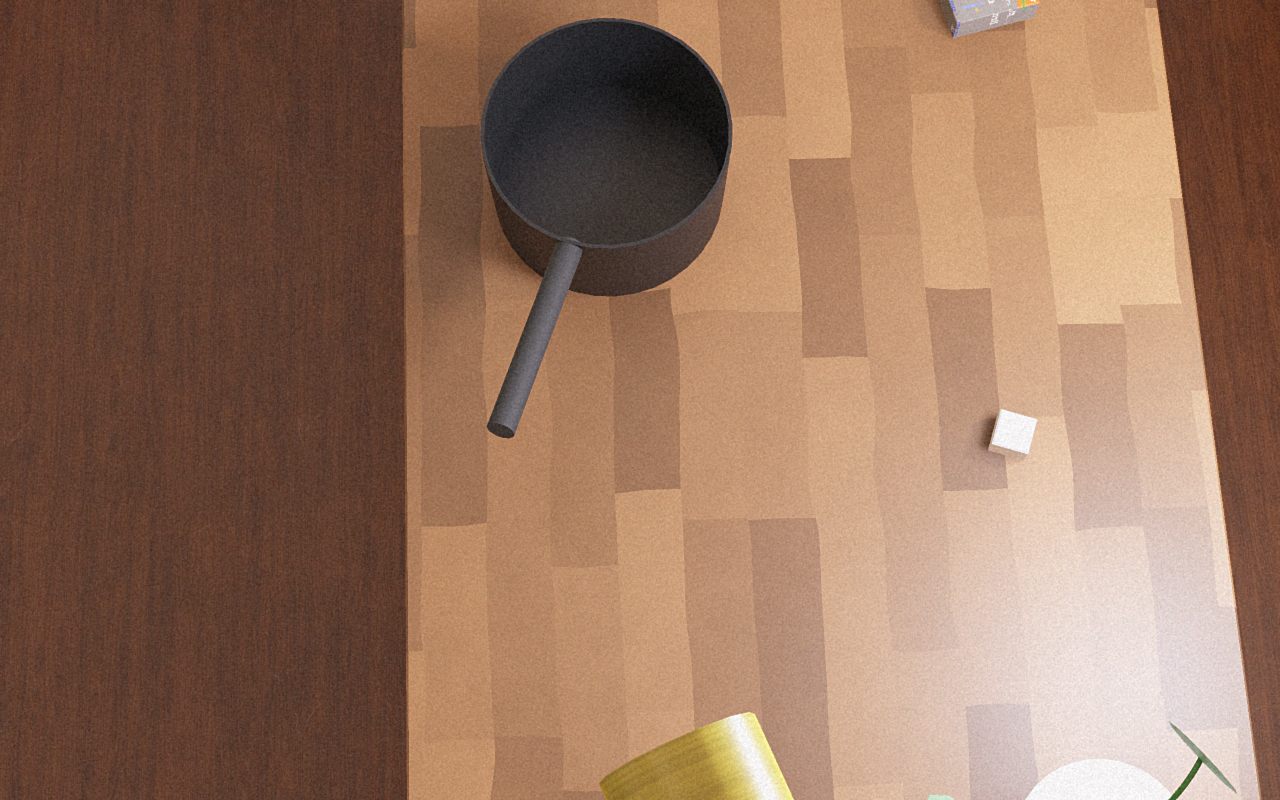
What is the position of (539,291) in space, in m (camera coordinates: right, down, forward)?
(-0.077, -0.083, 1.552)

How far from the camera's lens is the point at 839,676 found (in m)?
1.582

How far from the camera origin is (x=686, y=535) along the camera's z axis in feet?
5.302

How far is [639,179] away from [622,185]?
0.015m

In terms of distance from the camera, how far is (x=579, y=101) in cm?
172.6

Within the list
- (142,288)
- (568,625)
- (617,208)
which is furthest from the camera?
(142,288)

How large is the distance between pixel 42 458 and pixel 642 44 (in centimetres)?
126.3

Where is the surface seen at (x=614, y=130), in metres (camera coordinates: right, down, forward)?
(-0.022, -0.230, 1.718)

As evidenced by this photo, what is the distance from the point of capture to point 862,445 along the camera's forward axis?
64.50 inches

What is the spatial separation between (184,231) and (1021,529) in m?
1.438

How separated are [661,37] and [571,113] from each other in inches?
5.10

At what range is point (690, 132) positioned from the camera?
171.8 cm

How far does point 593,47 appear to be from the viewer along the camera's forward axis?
166.5 cm

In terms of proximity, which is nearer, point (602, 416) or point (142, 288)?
point (602, 416)

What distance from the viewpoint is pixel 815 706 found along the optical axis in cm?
157.5

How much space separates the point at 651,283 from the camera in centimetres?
166.7

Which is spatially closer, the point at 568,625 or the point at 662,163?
the point at 568,625
